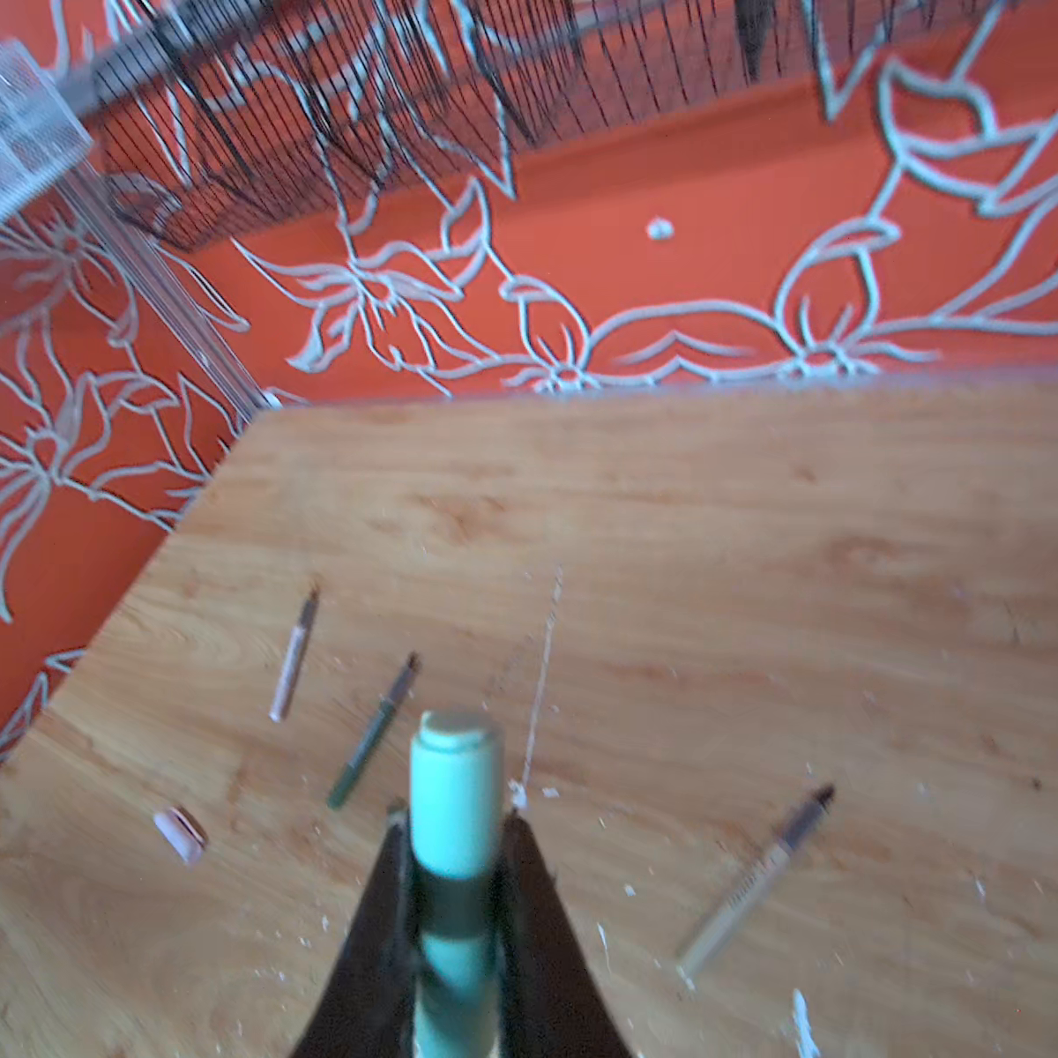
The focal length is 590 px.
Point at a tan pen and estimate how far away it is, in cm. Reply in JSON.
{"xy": [716, 927], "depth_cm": 30.8}
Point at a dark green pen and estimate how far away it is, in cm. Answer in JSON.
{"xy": [398, 689], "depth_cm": 47.6}
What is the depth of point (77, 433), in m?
0.717
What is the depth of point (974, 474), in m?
0.397
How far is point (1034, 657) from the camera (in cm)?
32.4
